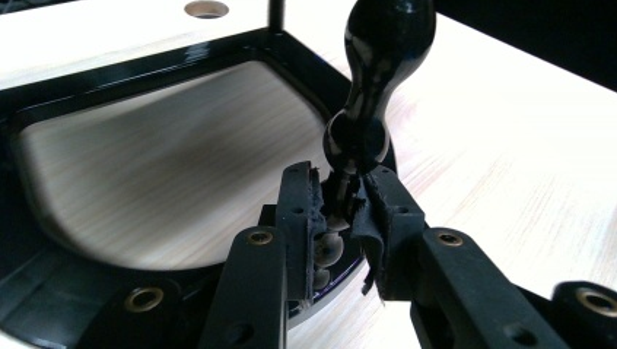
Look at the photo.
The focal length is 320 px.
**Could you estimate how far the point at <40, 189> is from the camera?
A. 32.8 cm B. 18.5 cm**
B

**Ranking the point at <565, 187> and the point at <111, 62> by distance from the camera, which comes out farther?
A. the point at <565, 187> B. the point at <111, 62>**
B

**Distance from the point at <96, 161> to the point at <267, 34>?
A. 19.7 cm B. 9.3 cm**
A

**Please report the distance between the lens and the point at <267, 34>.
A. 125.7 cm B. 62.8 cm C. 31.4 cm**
C

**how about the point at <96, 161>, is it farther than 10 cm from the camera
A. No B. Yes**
B

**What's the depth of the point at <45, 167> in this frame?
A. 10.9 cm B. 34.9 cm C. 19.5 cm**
C

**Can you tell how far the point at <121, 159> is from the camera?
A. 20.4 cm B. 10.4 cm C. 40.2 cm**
A

